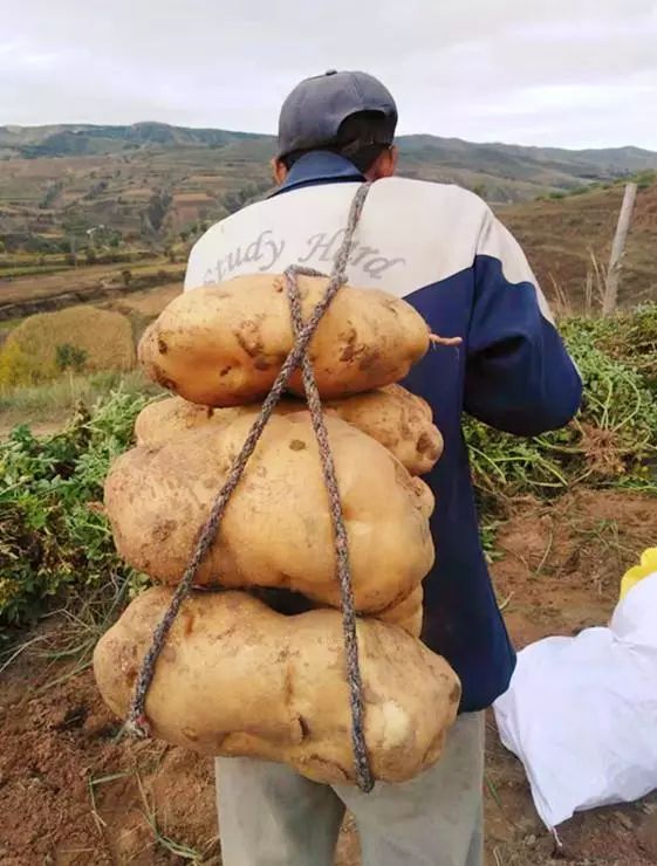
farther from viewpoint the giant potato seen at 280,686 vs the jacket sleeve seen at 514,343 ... the jacket sleeve
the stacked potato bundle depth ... 1.32 m
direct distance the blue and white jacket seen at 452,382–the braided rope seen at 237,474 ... 0.46 m
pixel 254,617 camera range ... 1.36 m
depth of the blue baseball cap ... 1.78 m
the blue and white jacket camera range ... 1.69 m
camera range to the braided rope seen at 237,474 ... 1.33 m
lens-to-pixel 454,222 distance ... 1.66 m
